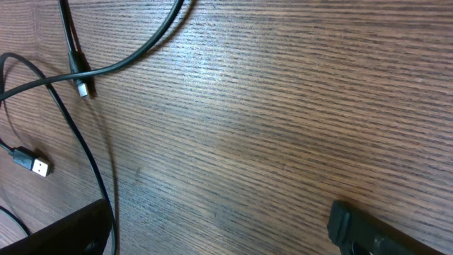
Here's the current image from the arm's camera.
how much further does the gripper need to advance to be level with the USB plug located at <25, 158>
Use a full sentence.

Moving straight along its axis, the tool tip reaches the level of the USB plug located at <25, 158> after 82 mm.

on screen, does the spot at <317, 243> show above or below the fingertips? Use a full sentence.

The spot at <317, 243> appears below the fingertips in the shot.

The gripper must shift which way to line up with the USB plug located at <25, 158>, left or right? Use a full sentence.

The side of the gripper that the USB plug located at <25, 158> is on is the left.

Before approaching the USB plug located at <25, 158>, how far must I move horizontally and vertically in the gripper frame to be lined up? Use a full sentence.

It's 160 mm left and 27 mm down in the gripper's frame.

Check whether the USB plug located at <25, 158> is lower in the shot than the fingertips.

No.

